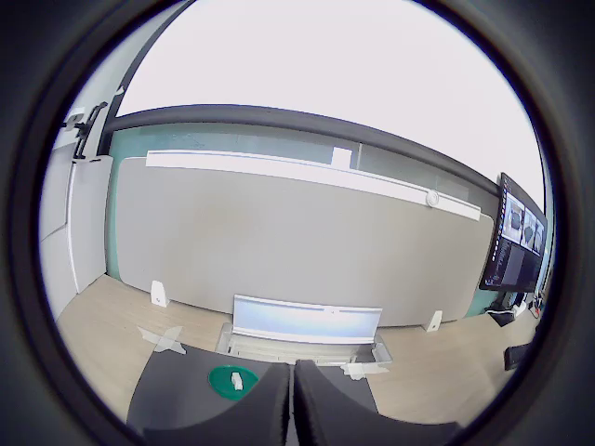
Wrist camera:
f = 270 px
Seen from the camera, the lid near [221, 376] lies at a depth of 13.5 inches.
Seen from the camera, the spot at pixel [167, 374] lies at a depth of 11.7 inches.
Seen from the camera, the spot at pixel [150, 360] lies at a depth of 12.3 inches.
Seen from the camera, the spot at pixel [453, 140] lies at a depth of 18.6 inches.
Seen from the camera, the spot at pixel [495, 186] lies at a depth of 19.7 inches.
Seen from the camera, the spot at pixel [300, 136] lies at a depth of 19.8 inches.
